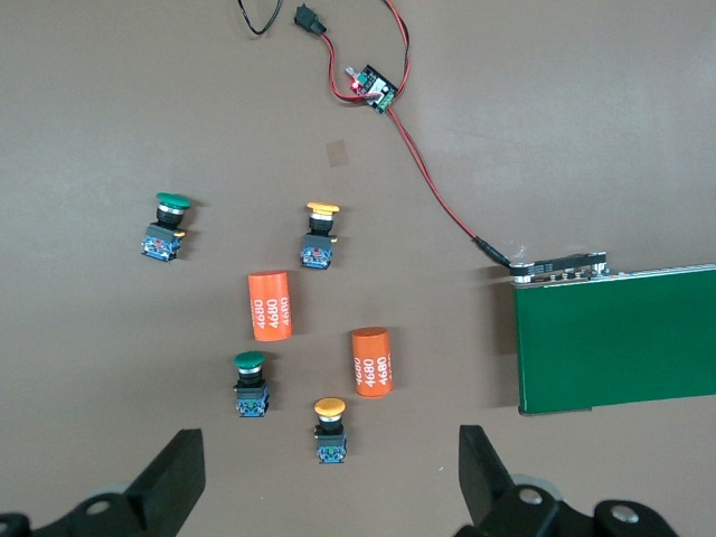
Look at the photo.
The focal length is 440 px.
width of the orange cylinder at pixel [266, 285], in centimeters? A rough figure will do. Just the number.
5
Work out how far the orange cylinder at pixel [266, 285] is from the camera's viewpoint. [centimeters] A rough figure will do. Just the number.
51
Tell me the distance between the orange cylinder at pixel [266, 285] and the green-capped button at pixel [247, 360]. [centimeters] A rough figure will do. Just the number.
10
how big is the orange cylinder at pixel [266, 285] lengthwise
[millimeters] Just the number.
83
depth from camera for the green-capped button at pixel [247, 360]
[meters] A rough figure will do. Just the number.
0.54
